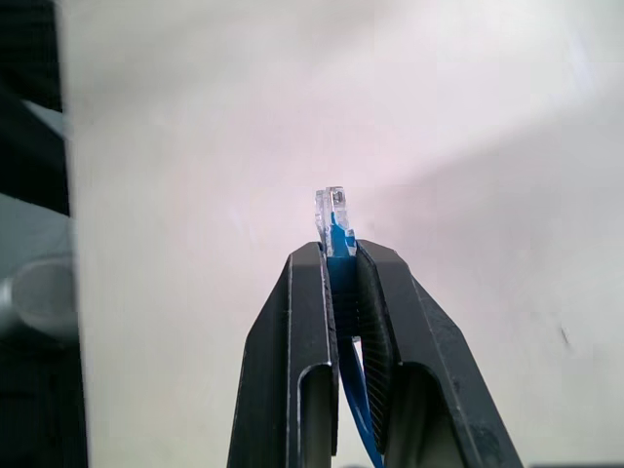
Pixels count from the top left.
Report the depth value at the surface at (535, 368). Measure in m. 0.141
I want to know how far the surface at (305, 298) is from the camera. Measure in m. 0.070
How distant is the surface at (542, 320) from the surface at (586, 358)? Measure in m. 0.018
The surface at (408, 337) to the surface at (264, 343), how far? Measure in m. 0.024
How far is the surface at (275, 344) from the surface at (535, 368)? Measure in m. 0.124
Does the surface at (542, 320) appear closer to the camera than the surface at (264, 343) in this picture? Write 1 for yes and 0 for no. 0
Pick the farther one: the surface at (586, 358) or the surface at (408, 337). surface at (586, 358)
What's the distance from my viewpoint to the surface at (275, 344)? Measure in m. 0.063
